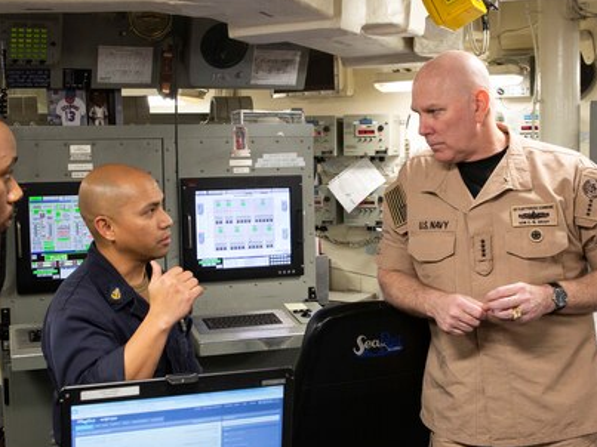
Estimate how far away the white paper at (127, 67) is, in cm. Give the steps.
Edges: (96, 65), (153, 65)
Real size: about 27.9 cm
Size in the image = 153 - 96 = 57 px
Focal length: about 900 px
Depth = focal length * real size / size in the image = 900 * 27.9 / 57 = 440.5 cm
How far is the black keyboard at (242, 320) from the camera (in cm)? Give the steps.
Edges: (204, 324), (279, 317)
Real size: about 35.7 cm
Size in the image = sqrt((279 - 204)^2 + (324 - 317)^2) = 75 px
Depth = focal length * real size / size in the image = 900 * 35.7 / 75 = 428.4 cm
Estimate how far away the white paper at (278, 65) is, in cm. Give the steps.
Edges: (251, 67), (299, 67)
Real size: about 25.3 cm
Size in the image = 299 - 251 = 48 px
Depth = focal length * real size / size in the image = 900 * 25.3 / 48 = 474.4 cm
